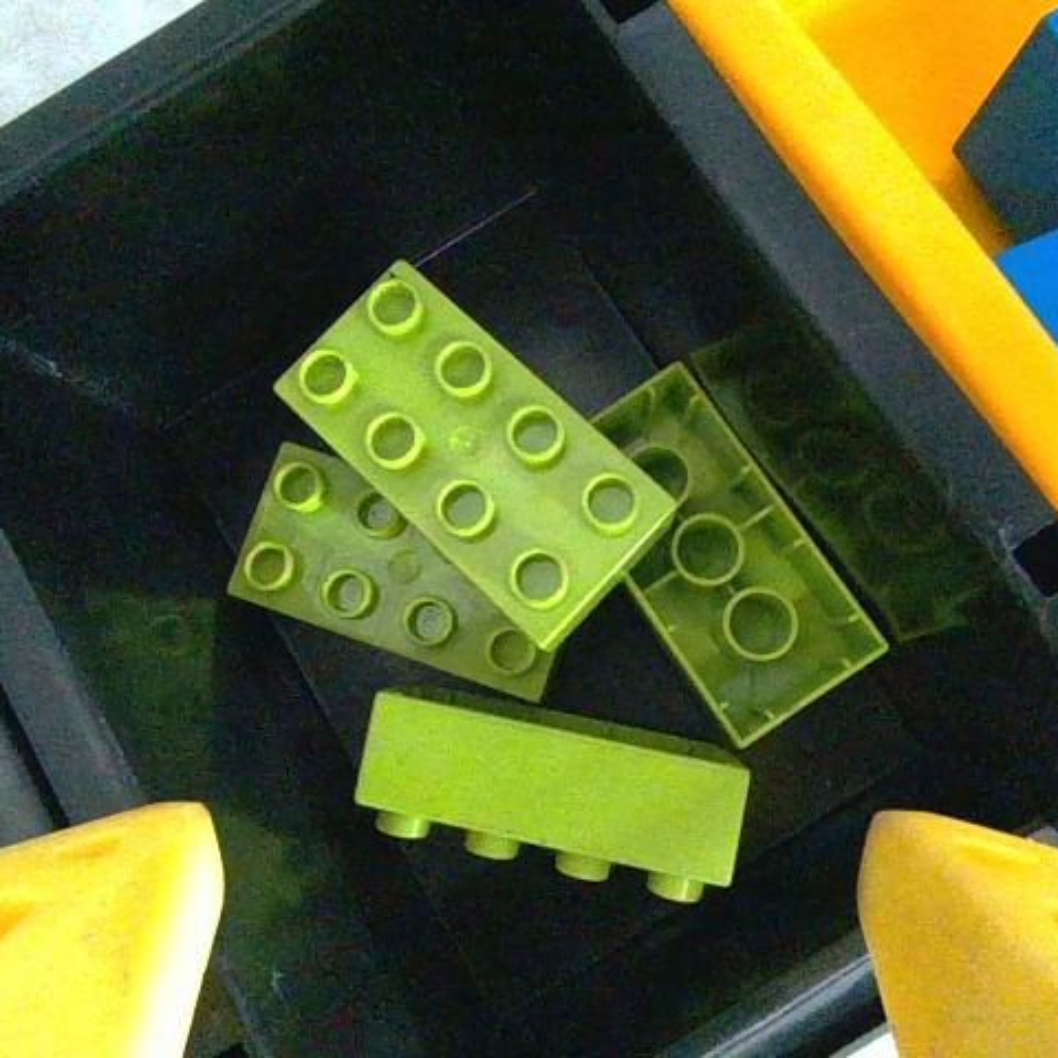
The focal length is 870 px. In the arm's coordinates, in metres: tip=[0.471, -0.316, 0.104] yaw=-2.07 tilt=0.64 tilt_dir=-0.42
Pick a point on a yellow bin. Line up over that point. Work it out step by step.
Yellow bin: pixel (882, 89)
Spot straight below the gripper: (557, 800)
Offset right in the image ≈ 0.070 m
Offset up in the image ≈ 0.147 m
Image right, in the arm's axes = (cos(yaw), sin(yaw)) = (cos(-2.07), sin(-2.07)) = (-0.479, -0.878)
Image up, in the arm's axes = (-sin(yaw), cos(yaw)) = (0.878, -0.479)
Move = offset right · image right + offset up · image up = 0.070 · (-0.479, -0.878) + 0.147 · (0.878, -0.479) = (0.096, -0.132) m
New position = tip + move = (0.471, -0.316) + (0.096, -0.132) = (0.567, -0.448) m
Length of the move = √(0.096² + (-0.132)²) = 0.163 m
Lined up before moving (within 0.02 m)? 0.163 ≥ 0.02, so no
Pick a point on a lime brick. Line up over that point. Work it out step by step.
Lime brick: pixel (530, 501)
Spot straight below the gripper: (557, 800)
Offset right in the image ≈ -0.004 m
Offset up in the image ≈ 0.048 m
Image right, in the arm's axes = (cos(yaw), sin(yaw)) = (cos(-2.07), sin(-2.07)) = (-0.479, -0.878)
Image up, in the arm's axes = (-sin(yaw), cos(yaw)) = (0.878, -0.479)
Move = offset right · image right + offset up · image up = -0.004 · (-0.479, -0.878) + 0.048 · (0.878, -0.479) = (0.044, -0.019) m
New position = tip + move = (0.471, -0.316) + (0.044, -0.019) = (0.515, -0.335) m
Length of the move = √(0.044² + (-0.019)²) = 0.048 m
Lined up before moving (within 0.02 m)? 0.048 ≥ 0.02, so no
